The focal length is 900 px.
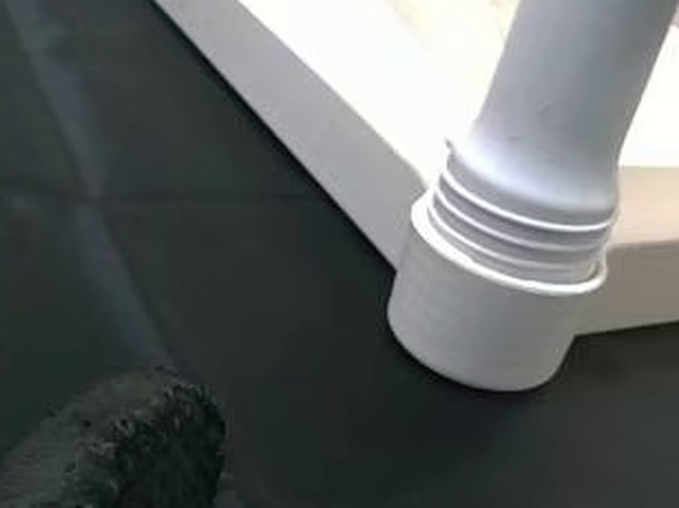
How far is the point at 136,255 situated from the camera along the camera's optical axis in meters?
0.24

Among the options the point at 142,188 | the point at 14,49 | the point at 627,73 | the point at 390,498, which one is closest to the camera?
the point at 390,498

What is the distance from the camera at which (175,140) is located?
1.031 feet

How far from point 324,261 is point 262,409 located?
7.6cm

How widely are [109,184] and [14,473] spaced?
208mm

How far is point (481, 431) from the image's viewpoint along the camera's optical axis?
208 mm

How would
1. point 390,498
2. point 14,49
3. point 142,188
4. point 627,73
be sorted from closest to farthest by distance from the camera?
point 390,498 < point 627,73 < point 142,188 < point 14,49

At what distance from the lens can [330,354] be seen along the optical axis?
221 mm

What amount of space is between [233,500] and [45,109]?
183 millimetres

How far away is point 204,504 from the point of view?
9.5 centimetres

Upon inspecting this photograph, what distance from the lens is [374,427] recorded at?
19.9cm

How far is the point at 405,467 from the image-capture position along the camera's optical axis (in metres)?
0.19

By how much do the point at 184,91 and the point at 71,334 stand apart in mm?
175

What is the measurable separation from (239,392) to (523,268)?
7.4cm

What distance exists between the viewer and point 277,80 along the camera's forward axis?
34.0 centimetres

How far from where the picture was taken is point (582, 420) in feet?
0.73

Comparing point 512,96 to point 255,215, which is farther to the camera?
point 255,215

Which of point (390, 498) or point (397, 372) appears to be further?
point (397, 372)

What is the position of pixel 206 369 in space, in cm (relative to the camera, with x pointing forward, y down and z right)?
(20.4, 2.6, -2.9)

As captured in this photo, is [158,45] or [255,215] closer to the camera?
[255,215]

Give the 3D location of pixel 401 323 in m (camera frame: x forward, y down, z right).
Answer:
(0.231, 0.018, 0.016)

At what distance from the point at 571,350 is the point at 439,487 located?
8.5 centimetres

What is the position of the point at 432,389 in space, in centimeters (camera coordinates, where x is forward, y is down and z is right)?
(21.8, 3.4, 2.3)
